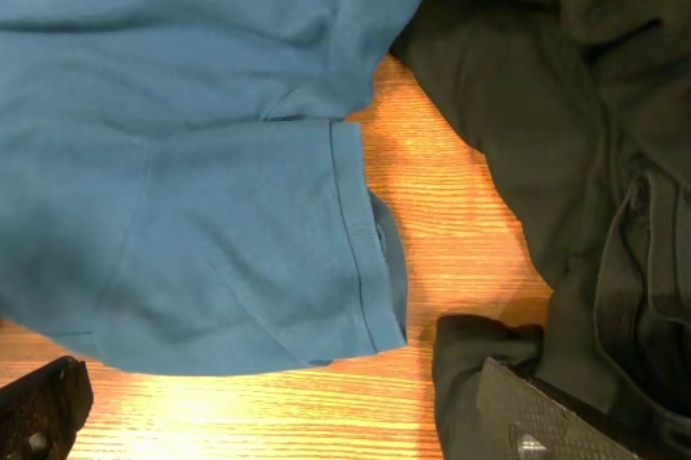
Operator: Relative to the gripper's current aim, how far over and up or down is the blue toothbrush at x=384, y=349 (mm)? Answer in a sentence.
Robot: The camera can't see the blue toothbrush from here.
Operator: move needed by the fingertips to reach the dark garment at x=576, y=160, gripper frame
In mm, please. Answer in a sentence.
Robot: Using the gripper's own axes, the move from the fingertips to the dark garment at x=576, y=160 is 170 millimetres right, 3 millimetres up and 168 millimetres forward.
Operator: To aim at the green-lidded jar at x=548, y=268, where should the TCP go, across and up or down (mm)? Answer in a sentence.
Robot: I don't see the green-lidded jar anywhere in the frame.
